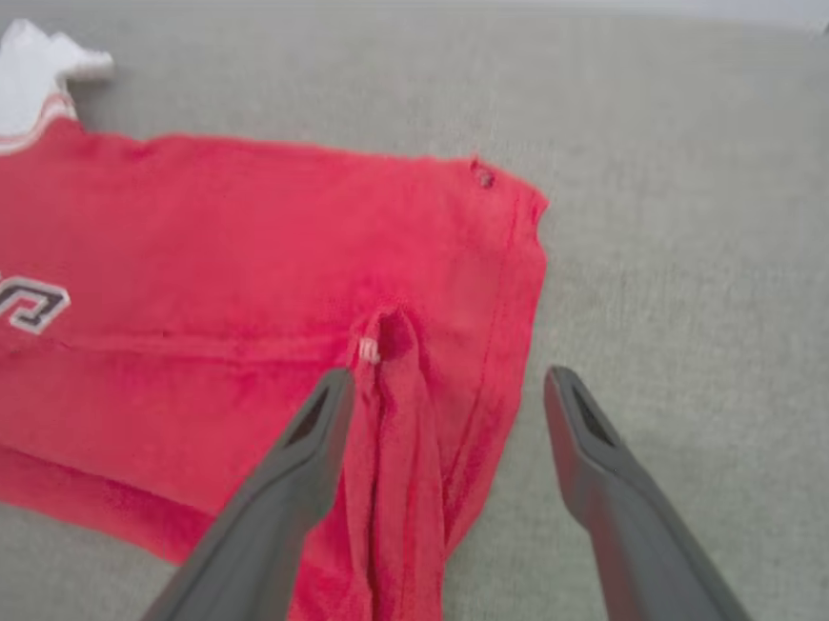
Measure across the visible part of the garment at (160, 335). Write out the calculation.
Actual size ≈ 19.5 cm
Opposite edges: (97, 529), (226, 138)
Apparent size = √((226 − 97)² + (529 − 138)²) = 412 px
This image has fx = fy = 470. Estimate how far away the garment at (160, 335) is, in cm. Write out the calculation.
Depth = focal length × actual size ÷ apparent size = 470 × 19.5 ÷ 412 = 22.2 cm
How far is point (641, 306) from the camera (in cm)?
20.6
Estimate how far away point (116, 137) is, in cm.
26.5
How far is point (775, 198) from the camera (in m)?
0.228
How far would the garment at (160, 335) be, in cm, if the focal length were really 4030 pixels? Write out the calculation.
Depth = focal length × actual size ÷ apparent size = 4030 × 19.5 ÷ 412 = 190.7 cm
